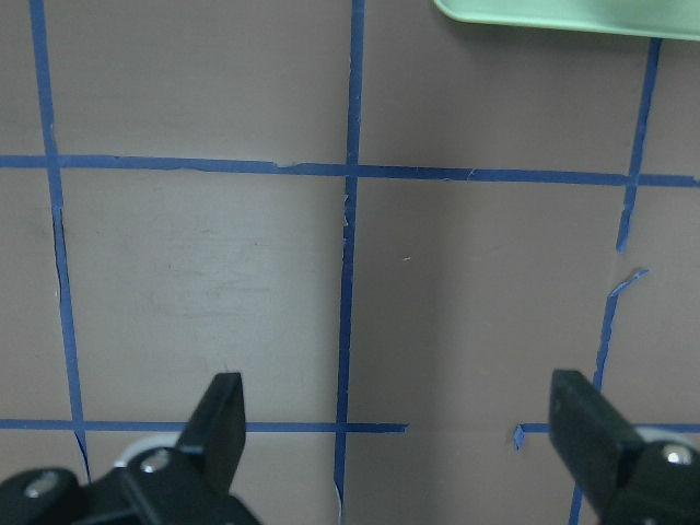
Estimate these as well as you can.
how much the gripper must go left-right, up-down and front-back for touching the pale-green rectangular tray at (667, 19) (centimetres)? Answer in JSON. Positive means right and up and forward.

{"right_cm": 22.6, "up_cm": 17.5, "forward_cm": 28.9}

